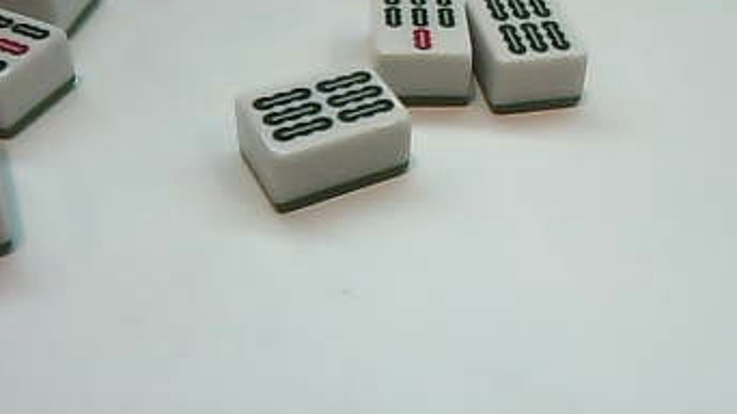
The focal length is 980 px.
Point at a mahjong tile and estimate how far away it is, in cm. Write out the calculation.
Location: (324, 136)
Edge pixels: (244, 156), (411, 121)
Span in pixels = √((411 − 244)² + (156 − 121)²) = 171 px
True span ≈ 5.1 cm
Depth = focal length × true span ÷ span in pixels = 980 × 5.1 ÷ 171 = 29.2 cm
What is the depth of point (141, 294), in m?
0.264
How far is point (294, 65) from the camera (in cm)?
35.3
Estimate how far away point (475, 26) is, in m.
0.345
